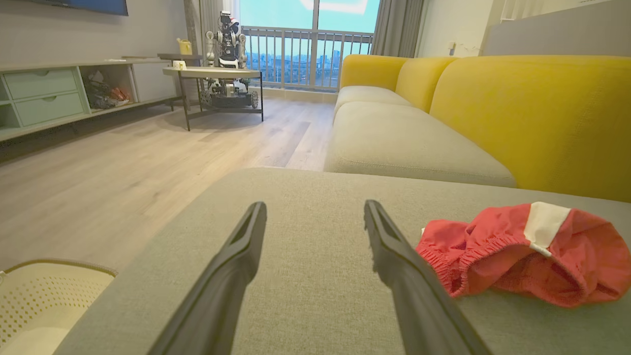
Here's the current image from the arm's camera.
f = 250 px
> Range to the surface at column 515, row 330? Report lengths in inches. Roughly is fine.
9in
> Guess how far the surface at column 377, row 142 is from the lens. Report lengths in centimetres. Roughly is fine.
82cm
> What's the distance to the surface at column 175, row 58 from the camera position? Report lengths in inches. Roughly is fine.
105in
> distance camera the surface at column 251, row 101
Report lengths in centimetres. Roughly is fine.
295cm
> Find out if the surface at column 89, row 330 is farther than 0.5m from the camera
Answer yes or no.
no
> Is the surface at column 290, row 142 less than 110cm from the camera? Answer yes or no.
no
